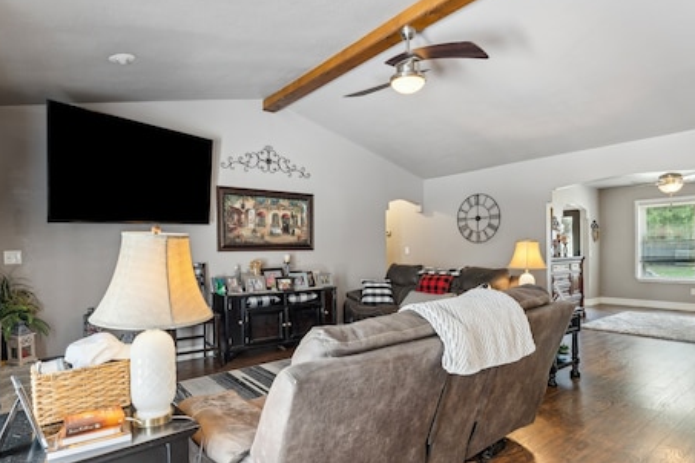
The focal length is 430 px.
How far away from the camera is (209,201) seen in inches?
192

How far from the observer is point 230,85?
15.1ft

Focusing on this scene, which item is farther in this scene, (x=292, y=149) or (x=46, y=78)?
(x=292, y=149)

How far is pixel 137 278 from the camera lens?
4.86 feet

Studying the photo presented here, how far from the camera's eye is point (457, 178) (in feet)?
23.4

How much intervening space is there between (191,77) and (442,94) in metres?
2.59

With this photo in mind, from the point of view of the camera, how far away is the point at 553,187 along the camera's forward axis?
6.01 m

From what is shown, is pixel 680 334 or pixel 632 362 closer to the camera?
pixel 632 362

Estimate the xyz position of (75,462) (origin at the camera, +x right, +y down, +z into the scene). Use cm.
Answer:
(-81, 69, 122)

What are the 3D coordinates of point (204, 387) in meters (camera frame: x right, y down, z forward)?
(-1.30, 1.42, 3.79)

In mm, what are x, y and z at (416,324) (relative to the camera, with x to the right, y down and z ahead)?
(291, 398, 1806)

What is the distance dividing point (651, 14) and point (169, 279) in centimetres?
365

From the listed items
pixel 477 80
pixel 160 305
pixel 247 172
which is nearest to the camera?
pixel 160 305

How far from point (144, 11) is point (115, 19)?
201 millimetres

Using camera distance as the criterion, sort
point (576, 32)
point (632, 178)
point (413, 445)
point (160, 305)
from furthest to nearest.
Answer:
1. point (632, 178)
2. point (576, 32)
3. point (413, 445)
4. point (160, 305)

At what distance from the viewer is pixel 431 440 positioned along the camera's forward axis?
1.99 meters

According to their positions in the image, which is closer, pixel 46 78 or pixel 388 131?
pixel 46 78

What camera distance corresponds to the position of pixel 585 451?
2.58 meters

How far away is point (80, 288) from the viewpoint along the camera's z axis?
4202 mm

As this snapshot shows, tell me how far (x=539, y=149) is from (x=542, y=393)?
13.3 feet

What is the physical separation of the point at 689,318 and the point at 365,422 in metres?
7.75

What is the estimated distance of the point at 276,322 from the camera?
16.2 feet

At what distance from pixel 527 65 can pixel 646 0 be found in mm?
1034
